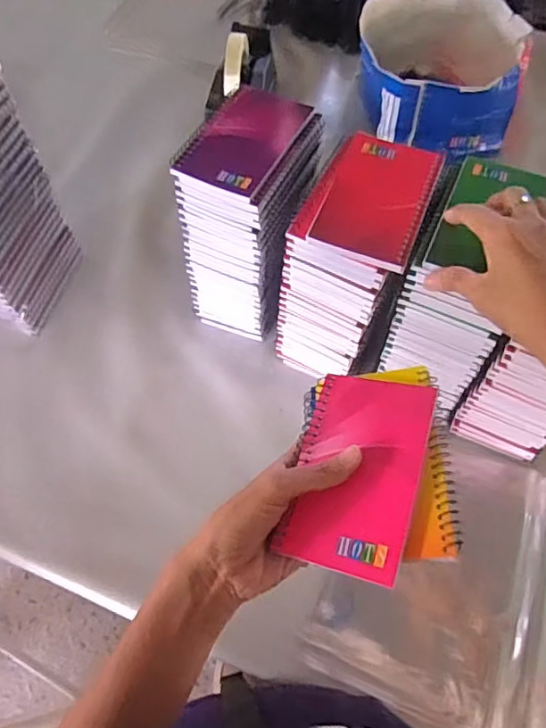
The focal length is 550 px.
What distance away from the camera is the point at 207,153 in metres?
0.47

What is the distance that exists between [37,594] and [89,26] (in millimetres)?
1141

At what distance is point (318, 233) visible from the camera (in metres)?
0.45

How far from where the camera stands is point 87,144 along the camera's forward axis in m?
0.78

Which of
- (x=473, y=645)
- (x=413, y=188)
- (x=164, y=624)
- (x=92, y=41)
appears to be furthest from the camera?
(x=92, y=41)

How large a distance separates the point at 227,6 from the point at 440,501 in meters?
0.89

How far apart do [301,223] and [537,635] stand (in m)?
0.43

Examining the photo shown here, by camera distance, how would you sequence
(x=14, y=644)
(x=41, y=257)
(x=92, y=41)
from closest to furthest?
(x=41, y=257)
(x=92, y=41)
(x=14, y=644)

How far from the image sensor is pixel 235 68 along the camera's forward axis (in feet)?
2.25

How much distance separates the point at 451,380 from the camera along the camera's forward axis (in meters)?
0.54

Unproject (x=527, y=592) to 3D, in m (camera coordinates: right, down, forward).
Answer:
(0.245, 0.220, 0.527)

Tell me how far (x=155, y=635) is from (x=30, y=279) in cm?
42.6

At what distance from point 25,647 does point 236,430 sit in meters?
0.94

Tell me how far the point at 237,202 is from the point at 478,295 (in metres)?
0.21

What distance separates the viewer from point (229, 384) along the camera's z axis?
62.8 centimetres

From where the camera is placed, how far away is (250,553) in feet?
1.11

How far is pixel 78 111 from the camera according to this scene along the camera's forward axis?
808 mm

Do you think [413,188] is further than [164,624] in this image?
Yes

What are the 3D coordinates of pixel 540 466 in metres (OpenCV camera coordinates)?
(0.284, 0.108, 0.583)

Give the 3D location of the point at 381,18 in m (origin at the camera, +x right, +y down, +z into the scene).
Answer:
(0.150, -0.478, 0.758)

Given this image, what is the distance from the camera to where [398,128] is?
726mm

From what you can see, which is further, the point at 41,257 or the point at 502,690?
the point at 41,257

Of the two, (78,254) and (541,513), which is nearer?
(541,513)
